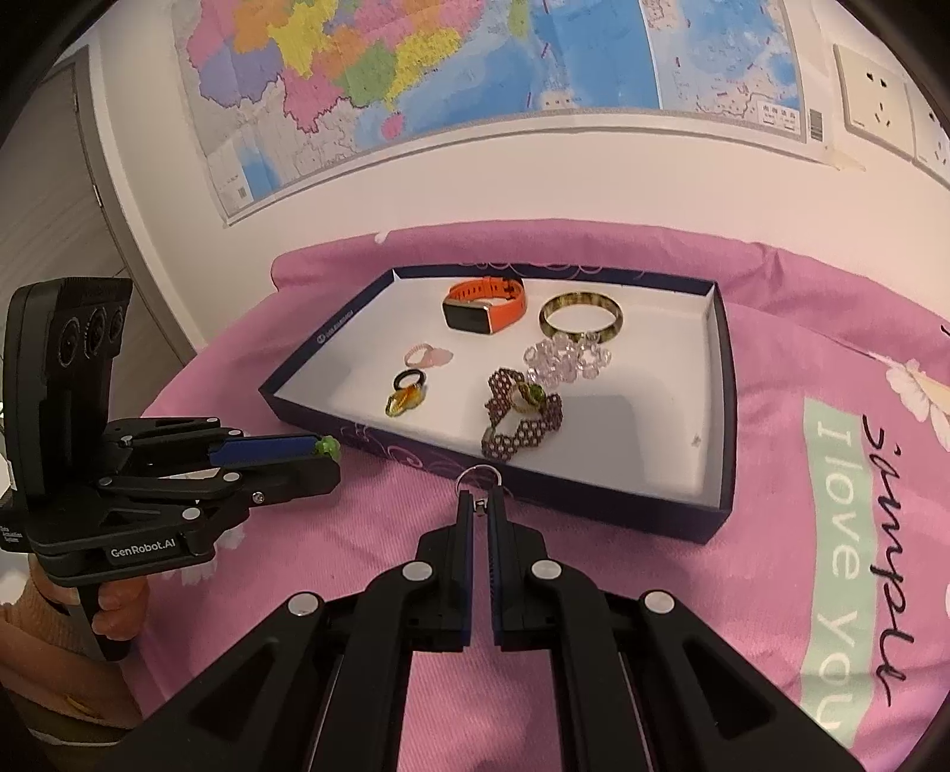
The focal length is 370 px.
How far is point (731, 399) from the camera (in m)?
0.147
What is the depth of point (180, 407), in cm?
32.7
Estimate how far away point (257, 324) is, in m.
0.427
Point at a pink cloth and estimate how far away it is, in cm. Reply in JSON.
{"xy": [486, 719], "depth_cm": 10.2}
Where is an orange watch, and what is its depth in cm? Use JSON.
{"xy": [466, 306], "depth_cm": 26.1}
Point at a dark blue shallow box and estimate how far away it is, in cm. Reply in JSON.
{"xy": [641, 454], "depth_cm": 17.1}
